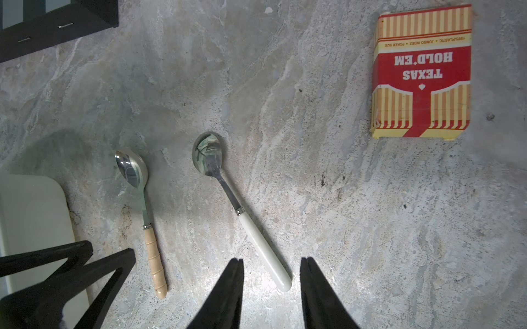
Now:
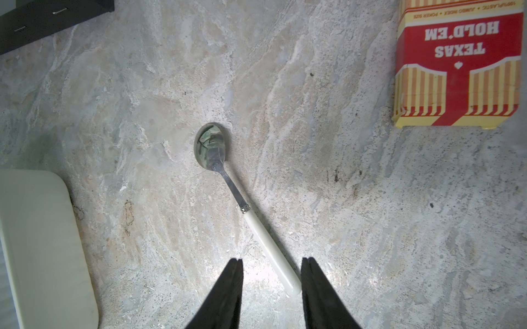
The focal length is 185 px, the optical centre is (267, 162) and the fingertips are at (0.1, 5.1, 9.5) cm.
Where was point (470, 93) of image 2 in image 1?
[431, 110]
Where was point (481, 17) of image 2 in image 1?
[438, 48]
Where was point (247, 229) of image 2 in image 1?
[241, 231]
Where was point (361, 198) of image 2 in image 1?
[344, 201]
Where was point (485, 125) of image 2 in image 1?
[446, 137]
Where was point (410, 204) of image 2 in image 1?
[386, 205]
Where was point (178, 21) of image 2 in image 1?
[179, 38]
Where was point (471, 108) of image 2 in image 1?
[433, 123]
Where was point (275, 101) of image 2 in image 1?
[268, 113]
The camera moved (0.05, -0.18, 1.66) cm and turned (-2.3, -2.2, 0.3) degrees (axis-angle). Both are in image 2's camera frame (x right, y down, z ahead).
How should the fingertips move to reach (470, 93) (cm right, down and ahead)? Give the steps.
Match in image 1: (431, 110)
Lens distortion: small
With the camera's turn undone = (431, 110) rotated by (2.3, 2.2, -0.3) degrees = (446, 99)
Parallax in x = 446 - 470 = -24 px
Pixels from centre = 446 - 267 = 179 px
Depth = (focal length * move right - pixels from centre * move ahead) / parallax = (185 * 0.05 - 179 * 1.66) / (-24) = (9.25 - 297.14) / (-24) = -287.89 / (-24) = 12.0 cm
Right of the camera: about 13.2 cm
Down from the camera: about -4.2 cm
Offset = (right, down, depth) - fingertips = (13.2, -4.2, 12.0) - (0.1, 5.1, 9.5) = (13.1, -9.3, 2.5) cm
Between the fingers? no
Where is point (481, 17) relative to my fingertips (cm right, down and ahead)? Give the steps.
Match in image 1: (438, 48)
Lens distortion: small
With the camera's turn undone = (438, 48) rotated by (2.3, 2.2, -0.3) degrees = (456, 32)
Parallax in x = 456 - 481 = -25 px
Pixels from centre = 456 - 267 = 189 px
Depth = (focal length * move right - pixels from centre * move ahead) / parallax = (185 * 0.05 - 189 * 1.66) / (-25) = (9.25 - 313.74) / (-25) = -304.49 / (-25) = 12.2 cm
Right of the camera: about 14.2 cm
Down from the camera: about -9.0 cm
Offset = (right, down, depth) - fingertips = (14.2, -9.0, 12.2) - (0.1, 5.1, 9.5) = (14.1, -14.1, 2.7) cm
Between the fingers? no
